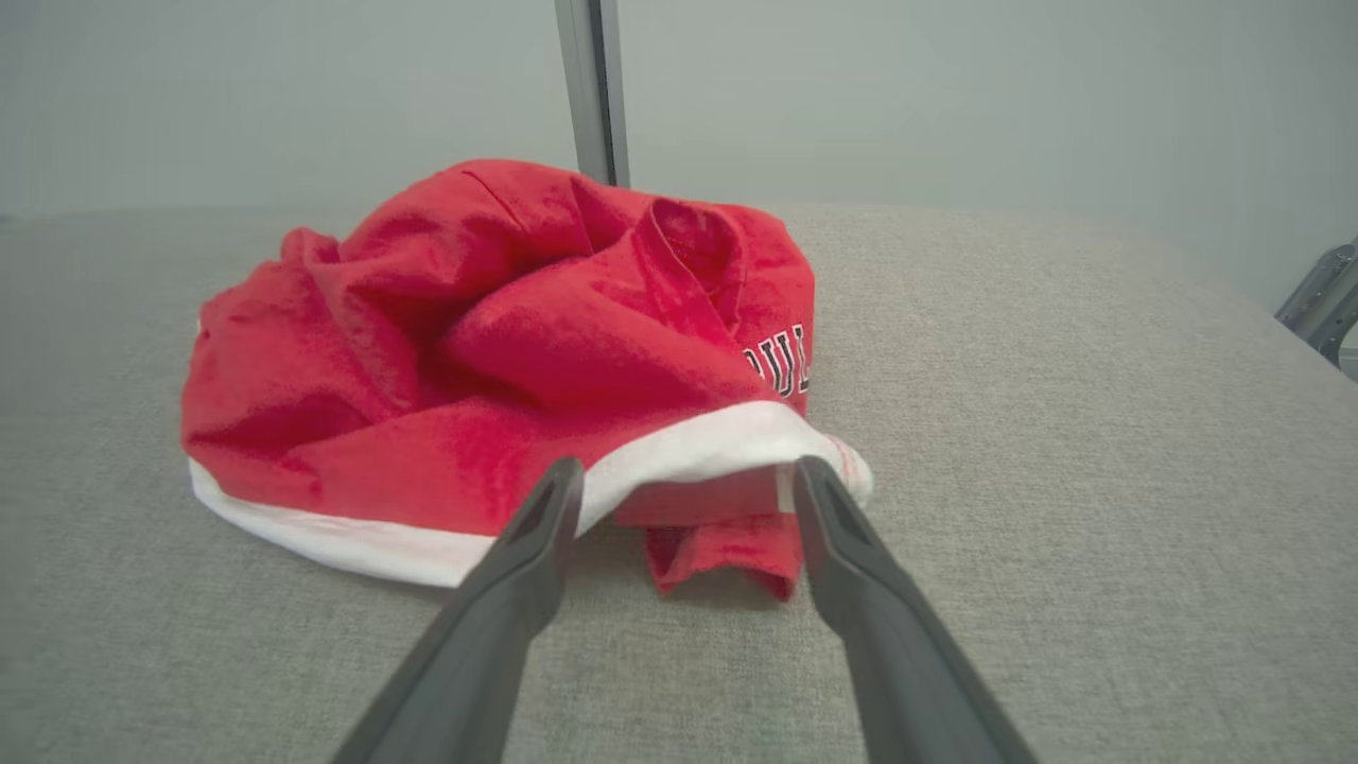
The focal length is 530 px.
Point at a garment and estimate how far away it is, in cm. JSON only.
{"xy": [530, 341], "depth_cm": 15.0}
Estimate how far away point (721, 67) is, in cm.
59.6
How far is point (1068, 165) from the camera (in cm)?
62.5
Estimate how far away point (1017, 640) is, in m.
0.148
